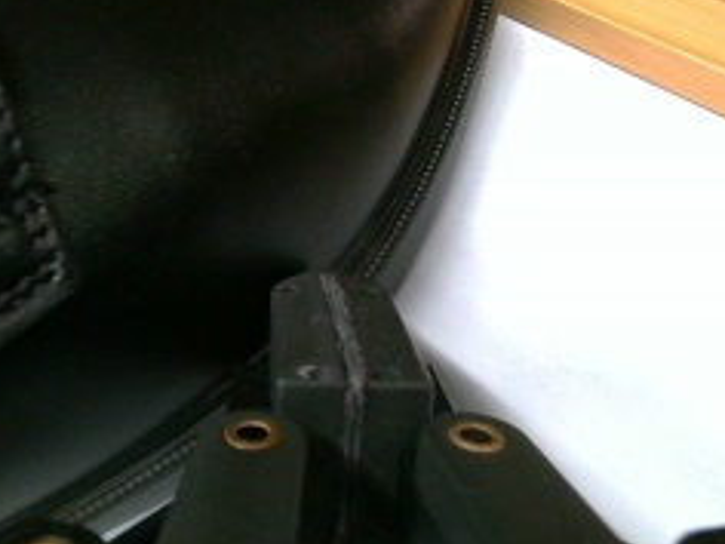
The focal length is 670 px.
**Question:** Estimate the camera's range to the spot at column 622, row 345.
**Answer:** About 128 millimeters

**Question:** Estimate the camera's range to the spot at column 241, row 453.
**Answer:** About 67 millimeters

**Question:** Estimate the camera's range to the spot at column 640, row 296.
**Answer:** About 133 millimeters

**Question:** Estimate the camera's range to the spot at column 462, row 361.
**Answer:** About 127 millimeters

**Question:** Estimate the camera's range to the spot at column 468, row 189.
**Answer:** About 146 millimeters

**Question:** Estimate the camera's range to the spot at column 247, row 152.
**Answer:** About 104 millimeters

